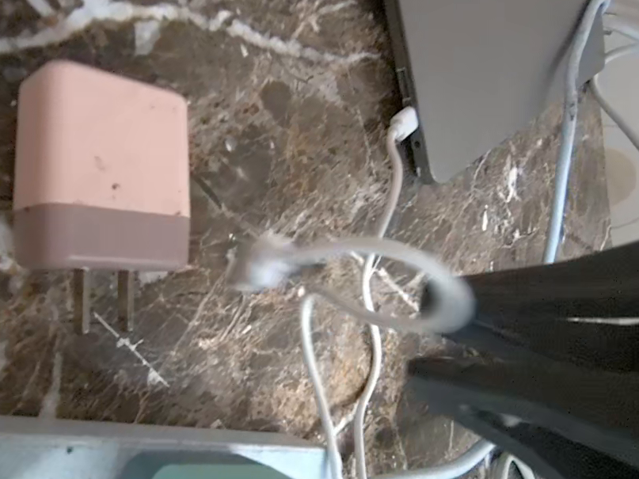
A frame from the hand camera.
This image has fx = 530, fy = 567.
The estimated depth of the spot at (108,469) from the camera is 11.8 cm.
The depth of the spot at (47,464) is 10.6 cm.
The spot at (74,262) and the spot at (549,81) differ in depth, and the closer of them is the spot at (74,262).
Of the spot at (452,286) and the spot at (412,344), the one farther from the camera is the spot at (412,344).
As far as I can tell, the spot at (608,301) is 13.2 cm from the camera.
